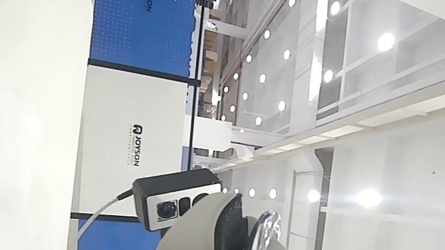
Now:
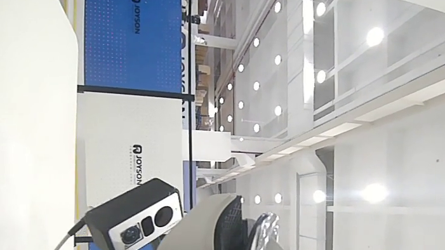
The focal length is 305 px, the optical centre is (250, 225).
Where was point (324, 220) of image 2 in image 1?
[316, 220]
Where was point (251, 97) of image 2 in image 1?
[256, 89]
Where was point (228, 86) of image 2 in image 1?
[234, 75]
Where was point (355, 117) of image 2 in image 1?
[358, 121]
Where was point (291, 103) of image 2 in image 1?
[296, 100]
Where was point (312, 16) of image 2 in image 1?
[326, 14]
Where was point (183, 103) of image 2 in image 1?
[188, 87]
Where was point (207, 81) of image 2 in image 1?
[214, 68]
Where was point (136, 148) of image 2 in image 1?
[137, 129]
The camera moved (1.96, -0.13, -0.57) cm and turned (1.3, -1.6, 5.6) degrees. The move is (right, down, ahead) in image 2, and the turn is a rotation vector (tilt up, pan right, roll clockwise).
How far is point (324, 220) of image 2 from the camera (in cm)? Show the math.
Match in image 1: (316, 220)
Lens distortion: small
Without the rotation = (316, 220) rotated by (-1.3, 1.6, -5.6) degrees = (324, 220)
Disparity in x = 324 − 324 = 0 px, too small to triangulate
Depth by eye ≈ 953.0 cm
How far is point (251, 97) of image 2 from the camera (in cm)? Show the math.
Match in image 1: (256, 89)
Lens distortion: small
Without the rotation = (256, 89) rotated by (-1.3, 1.6, -5.6) degrees = (252, 97)
Disparity in x = 252 − 251 = 1 px, too small to triangulate
Depth by eye ≈ 1083.5 cm
